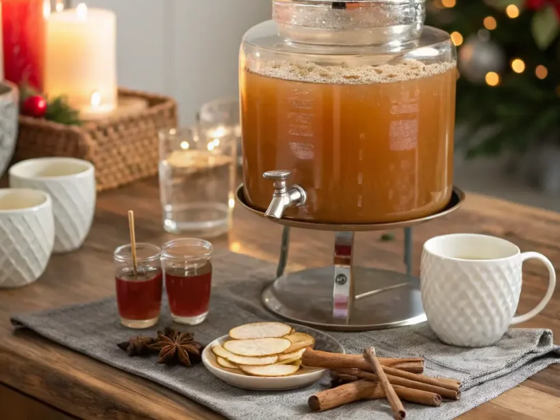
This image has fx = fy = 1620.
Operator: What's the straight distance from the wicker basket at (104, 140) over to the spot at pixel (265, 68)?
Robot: Approximately 0.47 meters.
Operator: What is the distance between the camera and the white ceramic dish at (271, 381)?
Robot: Approximately 1.39 meters.
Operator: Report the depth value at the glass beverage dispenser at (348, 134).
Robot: Approximately 1.49 meters.
